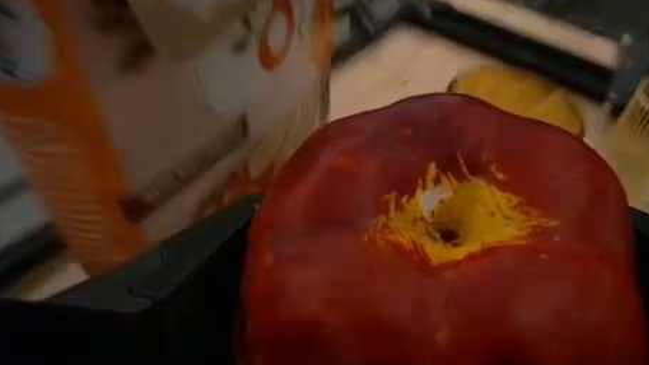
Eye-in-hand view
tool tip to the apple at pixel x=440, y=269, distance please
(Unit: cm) The apple at pixel x=440, y=269 is 4.2 cm away.
